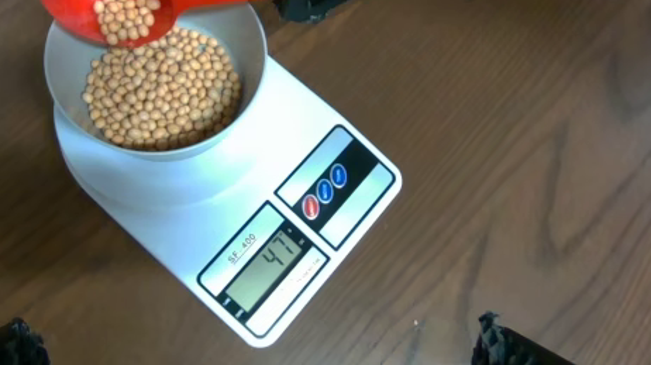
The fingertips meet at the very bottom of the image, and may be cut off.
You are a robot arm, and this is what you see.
Q: Can you tell me the distance from the gripper's fingers to the white scale at x=251, y=213?
(a) 19.6 cm
(b) 51.8 cm
(c) 12.1 cm
(d) 31.9 cm
A: a
